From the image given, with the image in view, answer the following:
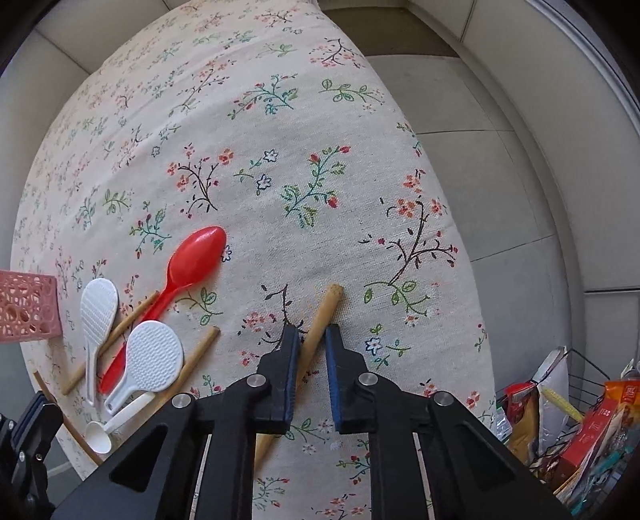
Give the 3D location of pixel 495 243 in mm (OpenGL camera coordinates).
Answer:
(395, 58, -420)

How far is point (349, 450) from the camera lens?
0.121 m

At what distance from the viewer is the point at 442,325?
0.120 meters

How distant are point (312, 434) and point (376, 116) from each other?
0.202 meters

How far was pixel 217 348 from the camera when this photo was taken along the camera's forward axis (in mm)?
134

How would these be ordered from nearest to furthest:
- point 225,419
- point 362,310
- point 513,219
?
point 225,419 → point 362,310 → point 513,219

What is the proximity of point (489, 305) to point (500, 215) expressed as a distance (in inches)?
7.91

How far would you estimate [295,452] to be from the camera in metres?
0.125

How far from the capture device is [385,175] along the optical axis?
0.128 metres

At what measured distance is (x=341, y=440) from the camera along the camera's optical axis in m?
0.122

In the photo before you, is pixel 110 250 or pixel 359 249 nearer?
pixel 359 249

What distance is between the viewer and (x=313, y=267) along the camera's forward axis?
0.429ft

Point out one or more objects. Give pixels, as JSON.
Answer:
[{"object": "small white spoon", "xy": [100, 438]}]

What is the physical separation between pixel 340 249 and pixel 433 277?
0.173 ft

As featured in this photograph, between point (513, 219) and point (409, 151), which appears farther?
point (513, 219)

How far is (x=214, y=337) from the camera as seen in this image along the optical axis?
134 mm

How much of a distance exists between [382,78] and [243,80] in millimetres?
541

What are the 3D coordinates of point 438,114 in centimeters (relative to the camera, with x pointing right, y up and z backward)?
(30.7, 38.2, -45.3)
